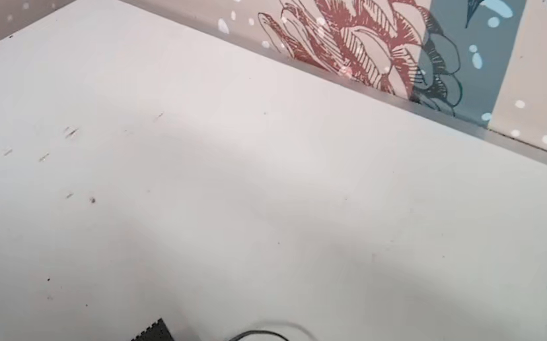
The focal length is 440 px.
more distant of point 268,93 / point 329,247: point 268,93
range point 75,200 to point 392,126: 31.1 centimeters
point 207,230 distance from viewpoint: 38.6 centimeters
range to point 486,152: 42.4 centimeters
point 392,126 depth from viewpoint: 45.4 centimeters
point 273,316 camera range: 33.4 centimeters
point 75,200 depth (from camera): 41.3 centimeters
